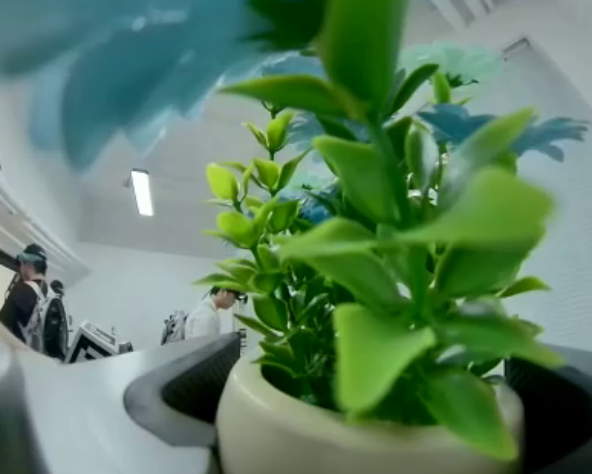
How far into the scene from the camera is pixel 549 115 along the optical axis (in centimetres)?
41.2

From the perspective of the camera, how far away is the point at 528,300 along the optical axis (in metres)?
0.50

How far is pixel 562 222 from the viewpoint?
1.337 feet

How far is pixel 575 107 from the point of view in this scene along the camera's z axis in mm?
320

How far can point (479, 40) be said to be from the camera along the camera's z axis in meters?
0.62

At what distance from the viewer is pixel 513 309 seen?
21.62 inches

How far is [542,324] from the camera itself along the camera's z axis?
449 millimetres

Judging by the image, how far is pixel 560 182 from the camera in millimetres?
407
